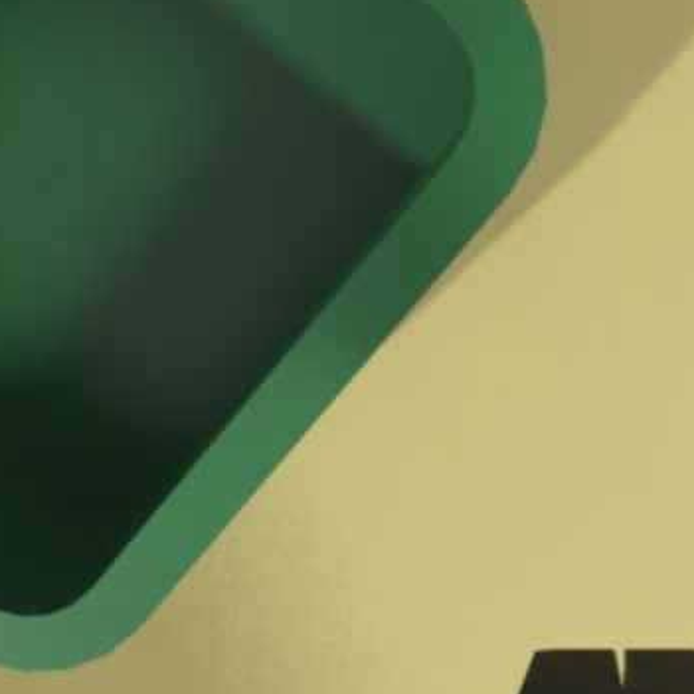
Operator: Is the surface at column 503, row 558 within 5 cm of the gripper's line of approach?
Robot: Yep.
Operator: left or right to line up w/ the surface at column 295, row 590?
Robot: Left.
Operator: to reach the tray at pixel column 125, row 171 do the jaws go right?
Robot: Nope.
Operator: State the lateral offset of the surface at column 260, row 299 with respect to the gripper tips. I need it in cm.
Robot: Left by 4.3 cm.
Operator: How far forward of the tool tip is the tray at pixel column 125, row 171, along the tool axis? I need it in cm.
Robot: 5.7 cm.
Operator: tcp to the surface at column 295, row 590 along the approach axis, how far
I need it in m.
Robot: 0.060 m.
